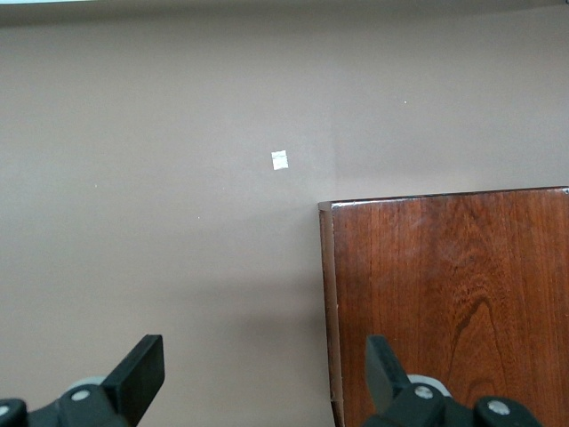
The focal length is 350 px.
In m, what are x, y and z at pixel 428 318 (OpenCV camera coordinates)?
(0.152, 0.109, 0.368)

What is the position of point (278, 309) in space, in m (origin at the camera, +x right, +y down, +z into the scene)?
(-0.014, 0.154, 0.579)

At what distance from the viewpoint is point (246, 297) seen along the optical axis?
1.899 feet

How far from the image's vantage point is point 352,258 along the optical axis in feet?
1.202

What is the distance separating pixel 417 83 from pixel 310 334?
456 mm

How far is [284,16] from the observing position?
1.861 feet

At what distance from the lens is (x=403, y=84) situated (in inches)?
22.41

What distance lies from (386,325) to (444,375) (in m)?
0.084

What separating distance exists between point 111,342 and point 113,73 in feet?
1.493

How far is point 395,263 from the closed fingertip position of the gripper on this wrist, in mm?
238

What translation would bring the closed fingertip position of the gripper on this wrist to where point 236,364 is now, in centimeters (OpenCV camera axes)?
(-7.5, 18.6, 41.7)

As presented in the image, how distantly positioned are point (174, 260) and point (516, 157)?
0.597 m

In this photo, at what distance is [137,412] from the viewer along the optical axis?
126mm

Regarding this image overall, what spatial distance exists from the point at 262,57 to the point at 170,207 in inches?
11.56

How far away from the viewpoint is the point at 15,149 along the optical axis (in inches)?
22.72

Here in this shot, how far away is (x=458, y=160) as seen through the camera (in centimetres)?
57.2

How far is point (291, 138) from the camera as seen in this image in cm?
57.2

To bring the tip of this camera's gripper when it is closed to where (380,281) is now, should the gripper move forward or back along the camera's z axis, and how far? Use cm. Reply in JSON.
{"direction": "forward", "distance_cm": 20.3}

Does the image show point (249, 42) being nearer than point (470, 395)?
No

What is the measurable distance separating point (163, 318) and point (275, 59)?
473mm

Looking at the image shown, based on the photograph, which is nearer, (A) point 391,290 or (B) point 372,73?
(A) point 391,290

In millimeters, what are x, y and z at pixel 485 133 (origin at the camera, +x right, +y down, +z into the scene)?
(331, -139, 571)

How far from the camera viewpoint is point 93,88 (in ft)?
1.880

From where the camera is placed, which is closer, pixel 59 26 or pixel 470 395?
pixel 470 395

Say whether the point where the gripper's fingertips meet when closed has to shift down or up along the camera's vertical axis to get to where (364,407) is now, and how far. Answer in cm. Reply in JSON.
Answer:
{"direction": "down", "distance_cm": 14.4}
